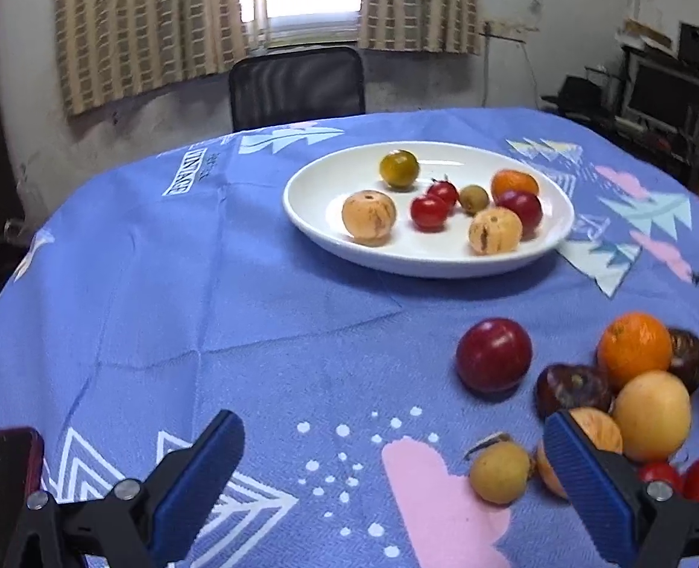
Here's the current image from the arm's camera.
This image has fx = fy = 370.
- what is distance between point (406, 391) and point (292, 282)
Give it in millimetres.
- Around 118 mm.
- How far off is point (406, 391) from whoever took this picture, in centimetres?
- Around 18.8 cm.
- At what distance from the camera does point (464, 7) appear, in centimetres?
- Around 102.9 cm.
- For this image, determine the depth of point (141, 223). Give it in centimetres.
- Around 36.1 cm.
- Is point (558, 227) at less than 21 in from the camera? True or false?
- True.
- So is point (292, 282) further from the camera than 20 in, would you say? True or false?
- False.
